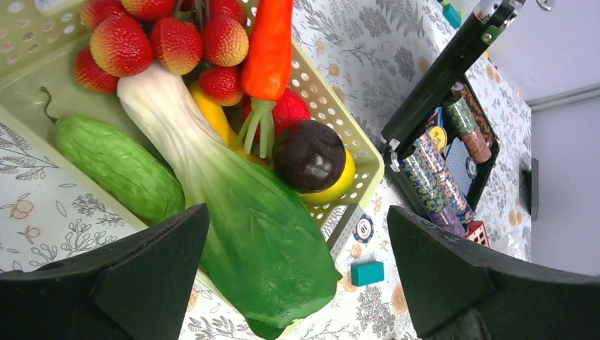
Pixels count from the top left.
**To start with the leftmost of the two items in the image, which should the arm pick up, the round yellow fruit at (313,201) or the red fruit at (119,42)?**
the red fruit

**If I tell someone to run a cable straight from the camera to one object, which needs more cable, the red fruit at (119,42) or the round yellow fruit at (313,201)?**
the round yellow fruit

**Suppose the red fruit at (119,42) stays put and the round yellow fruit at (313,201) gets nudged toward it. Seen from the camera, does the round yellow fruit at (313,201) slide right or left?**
left

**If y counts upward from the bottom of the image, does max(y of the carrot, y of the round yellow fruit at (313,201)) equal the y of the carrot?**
yes

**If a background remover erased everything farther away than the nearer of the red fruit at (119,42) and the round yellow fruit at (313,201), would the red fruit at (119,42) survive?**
yes

